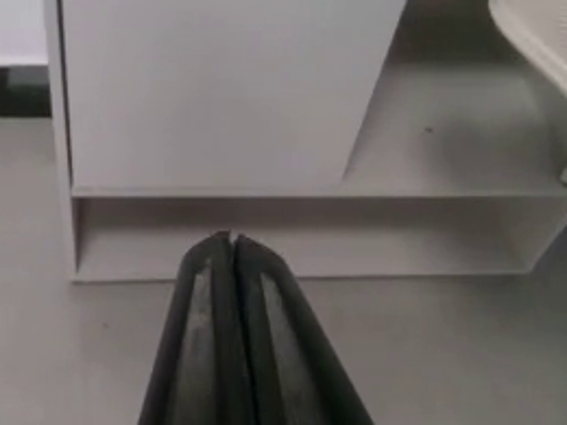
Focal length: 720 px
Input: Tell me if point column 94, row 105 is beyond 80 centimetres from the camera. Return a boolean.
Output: false
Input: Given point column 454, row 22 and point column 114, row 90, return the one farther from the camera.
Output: point column 454, row 22
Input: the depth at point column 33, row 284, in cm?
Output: 58.9
